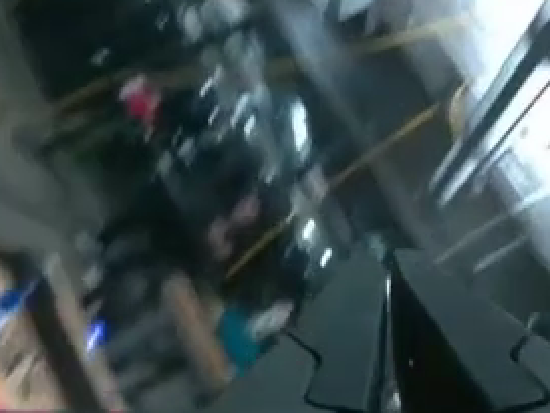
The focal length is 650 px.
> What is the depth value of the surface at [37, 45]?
5436 millimeters.
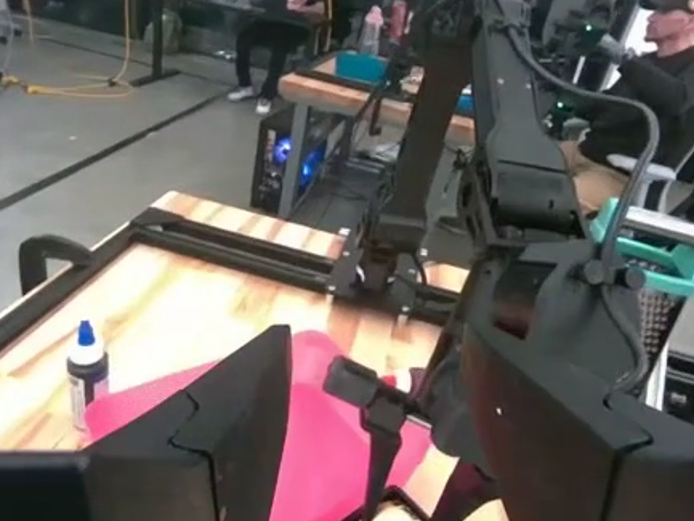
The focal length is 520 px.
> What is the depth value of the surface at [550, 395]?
73 millimeters.
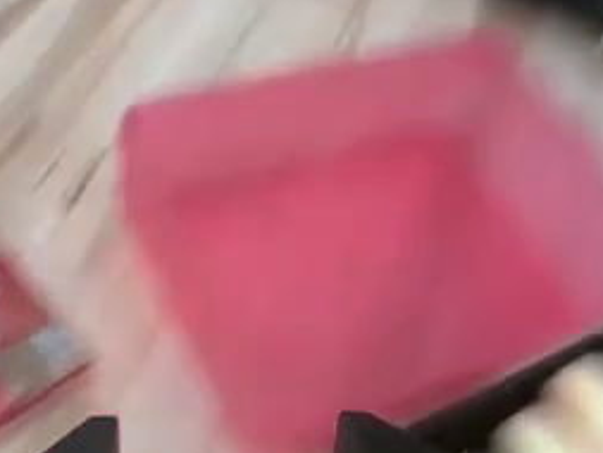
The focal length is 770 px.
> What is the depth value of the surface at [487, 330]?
466 millimeters.
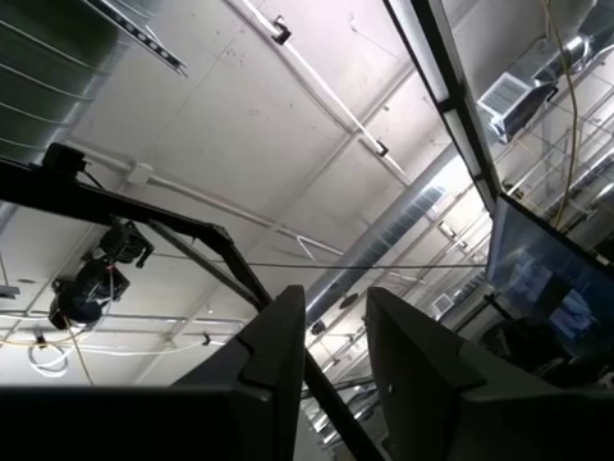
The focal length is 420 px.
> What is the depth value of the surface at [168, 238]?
909 millimeters.
